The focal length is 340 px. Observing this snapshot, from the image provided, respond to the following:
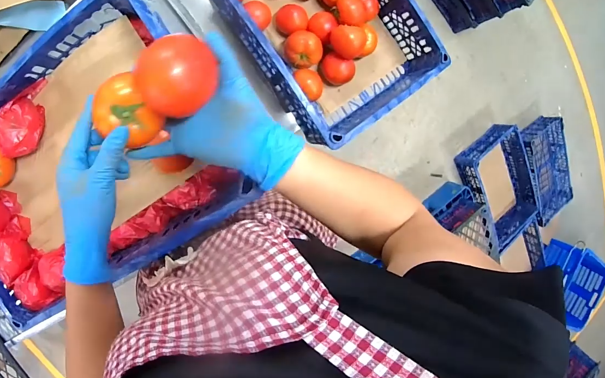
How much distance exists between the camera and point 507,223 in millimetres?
1616

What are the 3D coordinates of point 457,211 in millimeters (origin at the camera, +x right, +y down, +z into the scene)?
(673, 107, 1336)

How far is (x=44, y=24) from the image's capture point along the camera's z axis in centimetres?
42.3

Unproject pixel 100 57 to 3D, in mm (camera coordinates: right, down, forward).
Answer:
(-288, -191, 396)

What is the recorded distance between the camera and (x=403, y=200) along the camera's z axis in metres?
0.350

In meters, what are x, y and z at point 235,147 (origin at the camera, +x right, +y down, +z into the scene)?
(-0.063, -0.039, 0.312)

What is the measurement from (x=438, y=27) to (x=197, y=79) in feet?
5.128

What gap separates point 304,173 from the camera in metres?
0.330

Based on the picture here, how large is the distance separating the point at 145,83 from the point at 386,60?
0.649m

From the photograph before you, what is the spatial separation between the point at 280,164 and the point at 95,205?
0.178 metres

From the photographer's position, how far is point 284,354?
18.8cm

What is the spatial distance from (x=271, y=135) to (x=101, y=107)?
0.165m

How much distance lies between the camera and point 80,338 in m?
0.255

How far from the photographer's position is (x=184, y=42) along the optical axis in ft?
0.800

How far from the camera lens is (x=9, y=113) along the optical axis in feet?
1.100

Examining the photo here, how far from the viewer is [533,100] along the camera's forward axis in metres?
1.589
